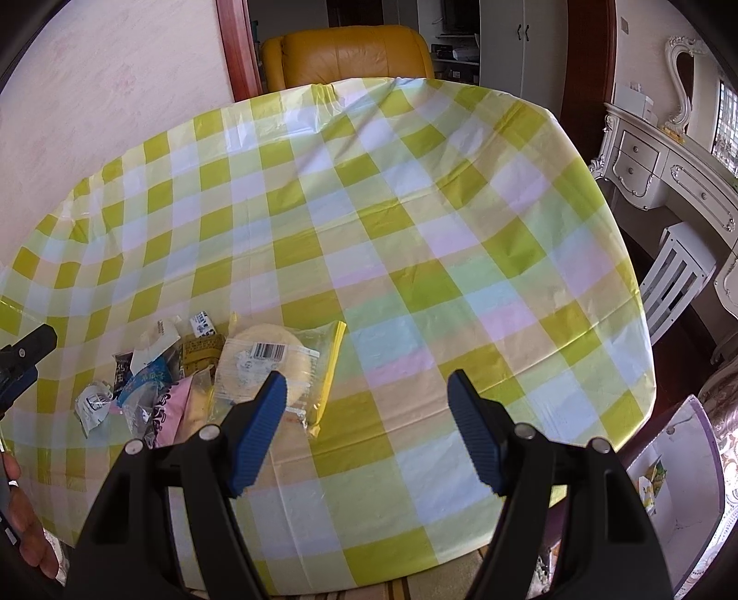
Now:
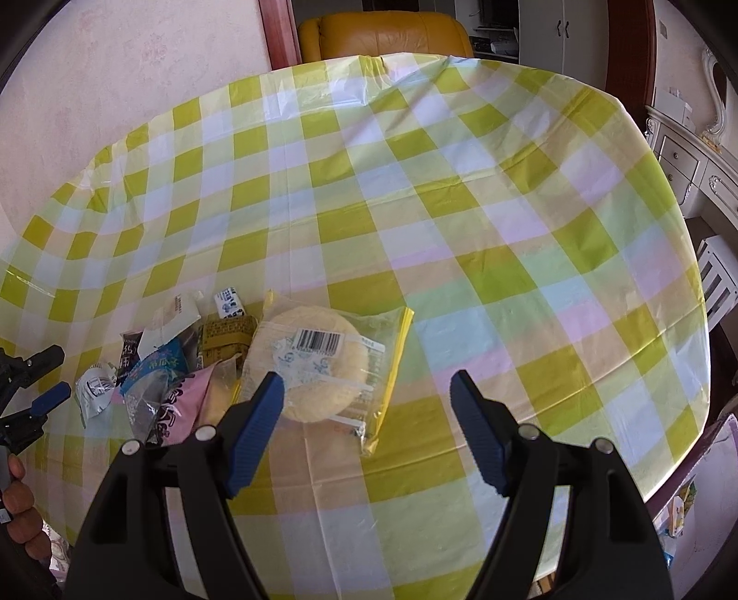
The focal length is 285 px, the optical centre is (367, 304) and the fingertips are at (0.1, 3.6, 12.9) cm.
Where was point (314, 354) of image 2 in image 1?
[266, 361]
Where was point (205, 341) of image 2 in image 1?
[185, 357]
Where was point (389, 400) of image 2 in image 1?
[328, 395]
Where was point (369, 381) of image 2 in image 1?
[308, 379]
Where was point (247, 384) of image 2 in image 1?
[219, 387]
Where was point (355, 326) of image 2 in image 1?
[298, 338]
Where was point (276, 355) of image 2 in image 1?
[239, 363]
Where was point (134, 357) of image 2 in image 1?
[127, 373]
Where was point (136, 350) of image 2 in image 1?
[128, 367]
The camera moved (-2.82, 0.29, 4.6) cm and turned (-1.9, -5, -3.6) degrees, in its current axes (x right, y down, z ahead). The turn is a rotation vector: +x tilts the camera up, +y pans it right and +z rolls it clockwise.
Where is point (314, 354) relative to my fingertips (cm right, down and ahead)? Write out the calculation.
Same point in image 1: (266, 361)
Lens distortion: too large to triangulate
Depth ≈ 14.9 cm
Right of the camera ≈ -2.9 cm
Down from the camera ≈ 2.7 cm
From the fingertips = (right, down, depth) − fingertips = (-2.9, 2.7, 14.9) − (0.1, 3.6, 12.9) = (-3.0, -0.9, 2.0) cm
Between the fingers? no
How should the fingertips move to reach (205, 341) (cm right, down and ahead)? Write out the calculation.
Same point in image 1: (185, 357)
Lens distortion: too large to triangulate
Depth ≈ 18.2 cm
Right of the camera ≈ -11.9 cm
Down from the camera ≈ 2.7 cm
From the fingertips = (right, down, depth) − fingertips = (-11.9, 2.7, 18.2) − (0.1, 3.6, 12.9) = (-12.0, -0.9, 5.3) cm
Between the fingers? no
